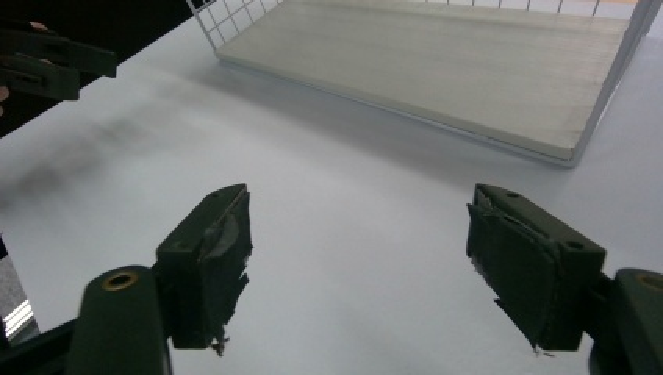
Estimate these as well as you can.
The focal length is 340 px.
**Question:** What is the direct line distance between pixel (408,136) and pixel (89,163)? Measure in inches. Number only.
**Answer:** 13.0

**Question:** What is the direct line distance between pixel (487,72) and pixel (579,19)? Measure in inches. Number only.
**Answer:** 3.9

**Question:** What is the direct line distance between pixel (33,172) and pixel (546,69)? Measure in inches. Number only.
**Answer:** 20.1

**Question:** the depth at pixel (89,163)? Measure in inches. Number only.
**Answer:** 14.1

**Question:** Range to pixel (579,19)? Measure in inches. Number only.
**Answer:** 11.2

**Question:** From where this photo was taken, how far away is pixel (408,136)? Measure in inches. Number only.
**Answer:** 10.6

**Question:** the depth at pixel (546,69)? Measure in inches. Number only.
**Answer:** 10.1

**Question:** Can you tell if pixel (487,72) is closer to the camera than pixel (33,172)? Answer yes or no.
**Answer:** Yes.

